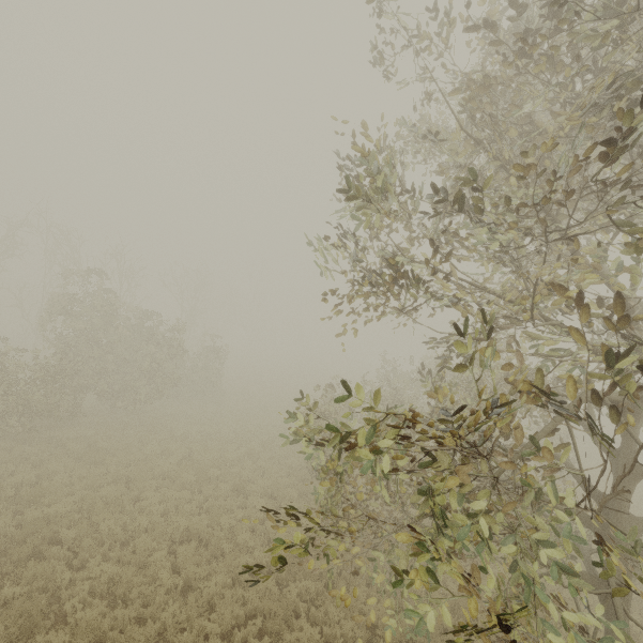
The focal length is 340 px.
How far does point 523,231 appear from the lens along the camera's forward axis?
3711mm

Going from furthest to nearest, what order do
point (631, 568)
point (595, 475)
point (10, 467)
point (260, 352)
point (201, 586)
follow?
point (260, 352) > point (595, 475) > point (10, 467) > point (201, 586) > point (631, 568)

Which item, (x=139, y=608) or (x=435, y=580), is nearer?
(x=435, y=580)

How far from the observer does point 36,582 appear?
25.5 ft

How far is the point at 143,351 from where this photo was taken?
61.8 feet

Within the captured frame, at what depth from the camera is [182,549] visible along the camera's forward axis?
9.56 m

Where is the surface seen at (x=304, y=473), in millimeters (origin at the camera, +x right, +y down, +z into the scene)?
(-761, 6749, 15162)

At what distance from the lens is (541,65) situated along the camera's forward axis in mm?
3708

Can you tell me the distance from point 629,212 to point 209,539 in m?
13.4

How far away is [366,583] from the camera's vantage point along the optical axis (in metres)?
9.92

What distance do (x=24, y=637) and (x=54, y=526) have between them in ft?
10.5

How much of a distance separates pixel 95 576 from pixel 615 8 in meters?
13.8

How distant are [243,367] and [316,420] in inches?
1119

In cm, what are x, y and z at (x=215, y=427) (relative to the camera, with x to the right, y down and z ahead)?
(-606, 607, 1955)

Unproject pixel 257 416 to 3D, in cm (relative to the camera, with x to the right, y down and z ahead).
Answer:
(-422, 627, 2245)

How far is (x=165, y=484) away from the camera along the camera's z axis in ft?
42.6

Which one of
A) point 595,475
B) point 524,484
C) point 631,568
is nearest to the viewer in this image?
point 631,568

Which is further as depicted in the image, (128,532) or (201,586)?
(128,532)

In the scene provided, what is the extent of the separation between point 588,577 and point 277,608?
21.6 ft

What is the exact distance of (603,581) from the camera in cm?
672

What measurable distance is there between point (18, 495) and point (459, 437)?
14.3 m

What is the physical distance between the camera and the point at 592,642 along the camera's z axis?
5.00 metres

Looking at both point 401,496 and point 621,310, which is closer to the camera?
point 621,310
